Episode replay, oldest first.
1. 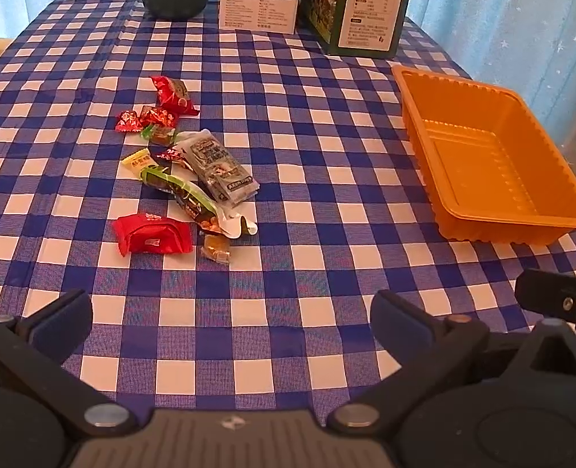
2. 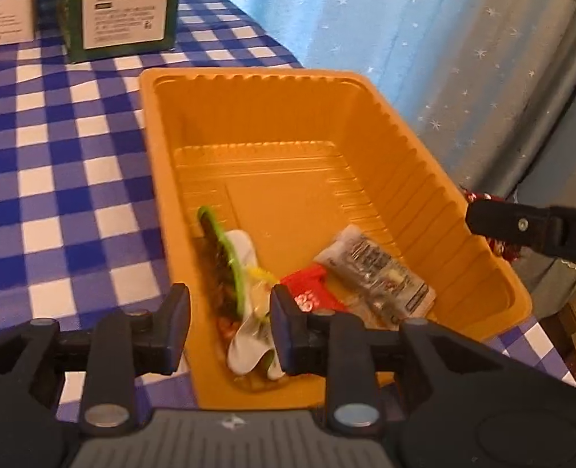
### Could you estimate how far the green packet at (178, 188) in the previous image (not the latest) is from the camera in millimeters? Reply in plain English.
The green packet at (178, 188) in the previous image (not the latest) is at a depth of 371 mm.

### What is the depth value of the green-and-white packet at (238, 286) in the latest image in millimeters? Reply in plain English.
The scene depth at the green-and-white packet at (238, 286) in the latest image is 248 mm.

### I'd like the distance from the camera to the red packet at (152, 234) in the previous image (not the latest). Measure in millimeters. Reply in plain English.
The camera is separated from the red packet at (152, 234) in the previous image (not the latest) by 342 mm.

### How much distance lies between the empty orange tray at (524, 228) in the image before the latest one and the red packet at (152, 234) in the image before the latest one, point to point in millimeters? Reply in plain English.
Measured in 3D, the distance from the empty orange tray at (524, 228) in the image before the latest one to the red packet at (152, 234) in the image before the latest one is 365 mm.

